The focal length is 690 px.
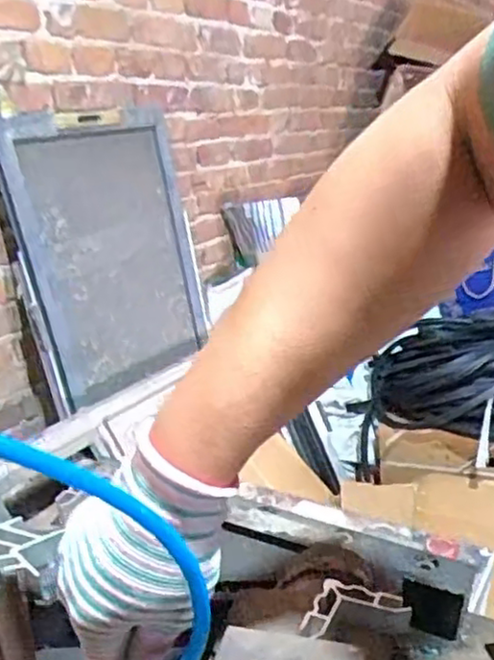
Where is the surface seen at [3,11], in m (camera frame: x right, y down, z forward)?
(-0.395, -0.507, 1.377)

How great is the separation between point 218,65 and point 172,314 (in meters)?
0.627

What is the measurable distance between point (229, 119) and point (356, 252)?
175.0cm

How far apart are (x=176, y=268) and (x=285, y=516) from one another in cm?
129.3

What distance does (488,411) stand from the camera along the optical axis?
1663 millimetres

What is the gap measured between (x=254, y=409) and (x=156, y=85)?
4.987ft

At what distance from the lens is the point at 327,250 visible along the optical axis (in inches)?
13.90

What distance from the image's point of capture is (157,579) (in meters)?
0.343

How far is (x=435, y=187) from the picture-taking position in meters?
0.350

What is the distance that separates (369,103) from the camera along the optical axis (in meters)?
2.820

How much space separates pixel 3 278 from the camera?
1479 millimetres

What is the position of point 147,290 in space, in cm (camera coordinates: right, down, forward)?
(-22.6, -7.5, 173.1)

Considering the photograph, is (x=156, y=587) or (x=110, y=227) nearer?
(x=156, y=587)

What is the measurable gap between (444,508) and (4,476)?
3.475ft

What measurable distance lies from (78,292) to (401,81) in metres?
1.464

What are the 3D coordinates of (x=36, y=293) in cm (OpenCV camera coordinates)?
(-39.6, -5.3, 144.6)

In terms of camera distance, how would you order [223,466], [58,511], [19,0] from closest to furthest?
[223,466] → [58,511] → [19,0]

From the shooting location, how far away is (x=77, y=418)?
1.415m

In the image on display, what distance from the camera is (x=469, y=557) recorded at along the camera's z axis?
0.695 m

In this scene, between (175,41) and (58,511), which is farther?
(175,41)

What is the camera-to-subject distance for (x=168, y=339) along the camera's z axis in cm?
175.5

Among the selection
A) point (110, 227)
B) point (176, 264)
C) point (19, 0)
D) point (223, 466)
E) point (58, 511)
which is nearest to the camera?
point (223, 466)
